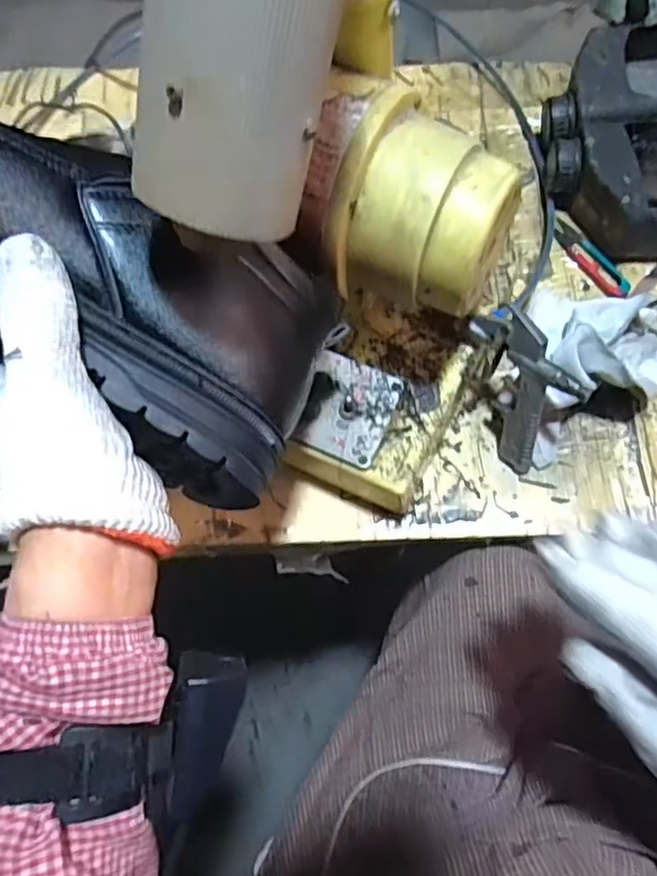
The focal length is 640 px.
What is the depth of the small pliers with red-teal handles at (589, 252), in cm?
57.3
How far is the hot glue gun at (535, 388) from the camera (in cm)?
47.7
